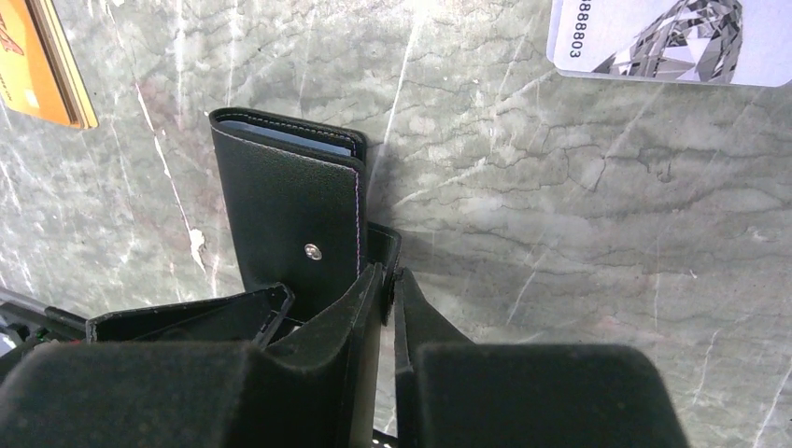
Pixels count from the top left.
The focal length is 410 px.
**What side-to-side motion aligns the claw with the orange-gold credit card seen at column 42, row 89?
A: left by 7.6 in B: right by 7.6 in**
A: left by 7.6 in

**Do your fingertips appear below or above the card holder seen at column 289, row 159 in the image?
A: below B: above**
A: below

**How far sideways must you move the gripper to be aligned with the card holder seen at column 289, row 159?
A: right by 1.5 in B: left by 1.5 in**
B: left by 1.5 in

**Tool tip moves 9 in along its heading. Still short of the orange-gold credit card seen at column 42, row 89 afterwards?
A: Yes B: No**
B: No

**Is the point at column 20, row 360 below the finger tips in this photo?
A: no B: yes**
B: yes

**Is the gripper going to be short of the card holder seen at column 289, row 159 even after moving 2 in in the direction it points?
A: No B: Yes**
A: No

